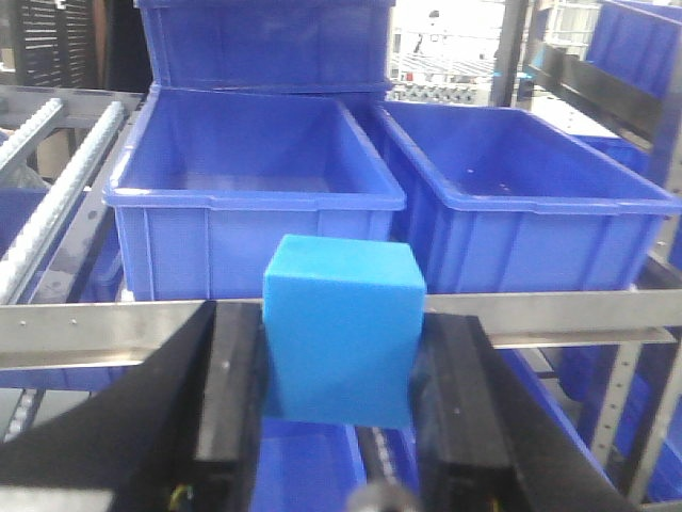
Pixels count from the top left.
Q1. What's the as-the-crow-flies distance from the sky-blue matte cube @ (x=341, y=309) to the multi-tier metal shelf @ (x=97, y=321) in inches?
A1. Best guess: 23.9 inches.

Q2. How far does the spot at (x=650, y=49) lie from the point of view of this shot in inches?
A2. About 42.1 inches from the camera.

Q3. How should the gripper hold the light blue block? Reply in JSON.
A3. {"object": "light blue block", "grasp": "opposite sides", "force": "gentle but firm", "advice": "keep it level and clear of the shelf edge"}

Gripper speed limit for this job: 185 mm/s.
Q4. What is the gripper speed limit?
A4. The gripper speed limit is 185 mm/s.

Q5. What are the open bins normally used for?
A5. Storing and sorting items

Q6. Between the multi-tier metal shelf @ (x=97, y=321) and the sky-blue matte cube @ (x=341, y=309), which is at greater depth?
A6. The multi-tier metal shelf is the farther one.

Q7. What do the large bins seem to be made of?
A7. Plastic

